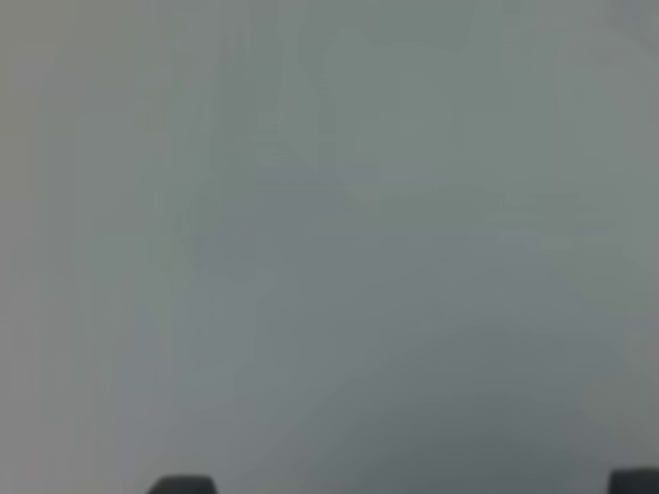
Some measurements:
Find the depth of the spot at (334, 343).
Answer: Somewhere near 38.7 cm.
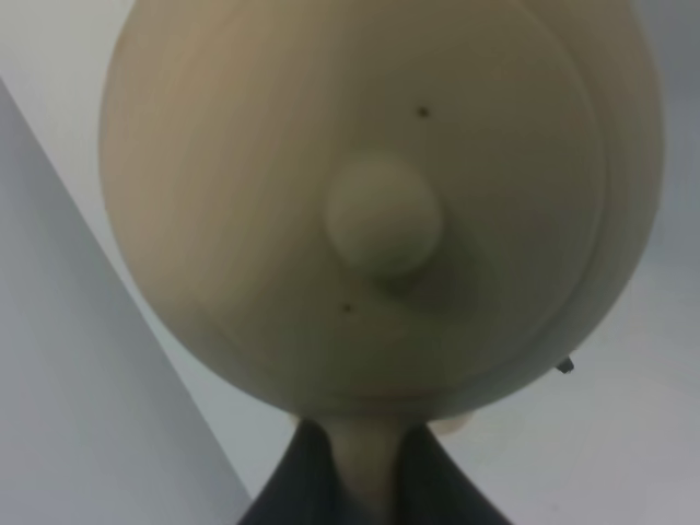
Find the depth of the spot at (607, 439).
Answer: Somewhere near 24.4 cm.
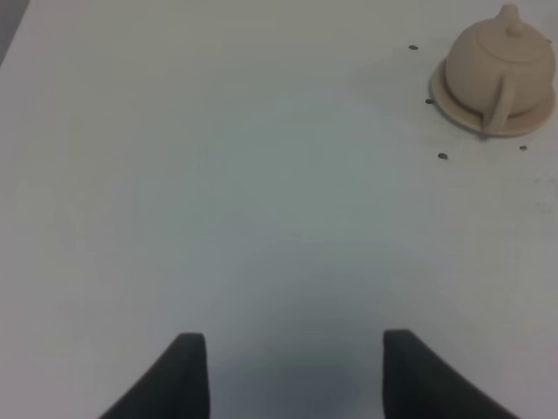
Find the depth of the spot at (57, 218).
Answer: Somewhere near 40.9 cm.
